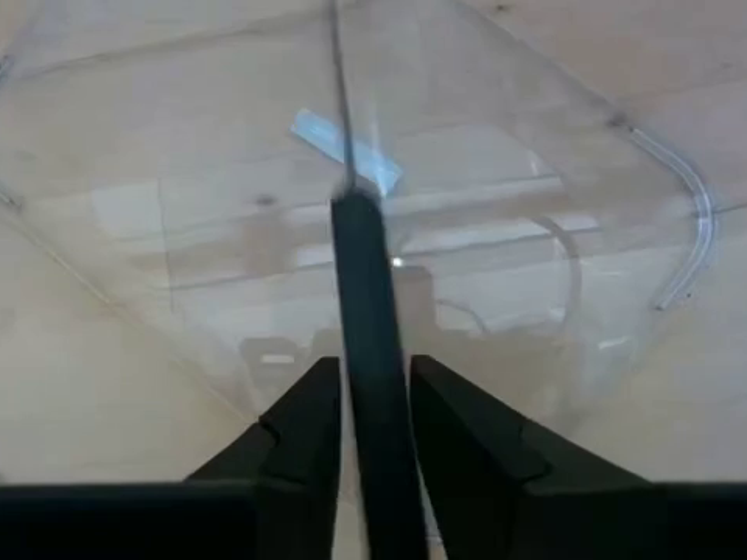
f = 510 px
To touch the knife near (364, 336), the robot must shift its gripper 1 millimetre left, 5 millimetres up and 8 millimetres forward.
